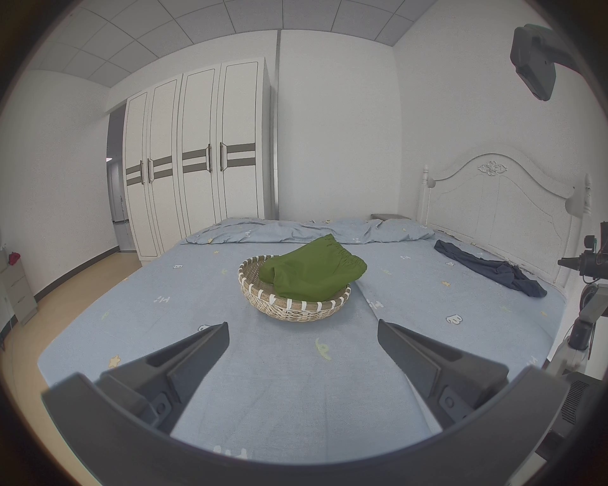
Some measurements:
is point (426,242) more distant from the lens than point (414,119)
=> no
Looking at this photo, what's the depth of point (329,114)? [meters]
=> 1.563
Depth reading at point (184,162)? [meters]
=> 1.164
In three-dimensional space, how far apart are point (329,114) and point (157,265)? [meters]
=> 2.084
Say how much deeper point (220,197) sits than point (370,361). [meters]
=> 1.052
